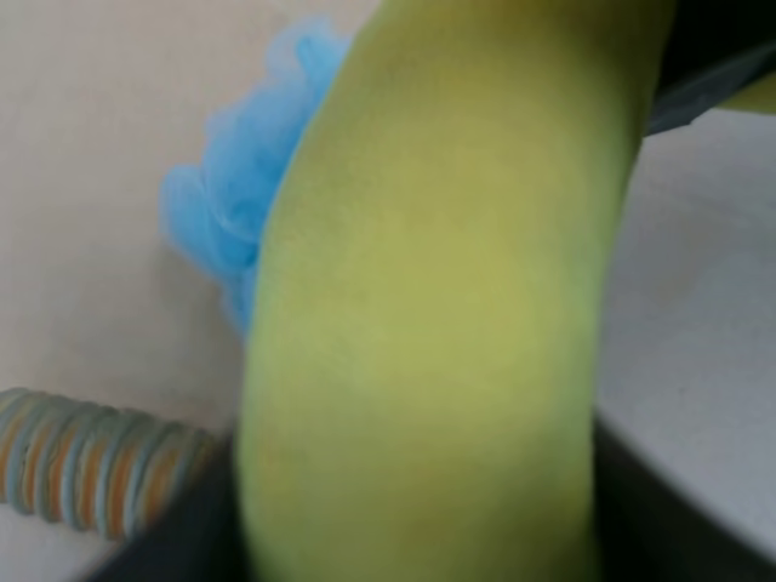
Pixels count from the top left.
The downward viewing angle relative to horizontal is 78 deg.
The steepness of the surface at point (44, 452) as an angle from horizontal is 15 deg.
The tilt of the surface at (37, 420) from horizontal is 51 deg.
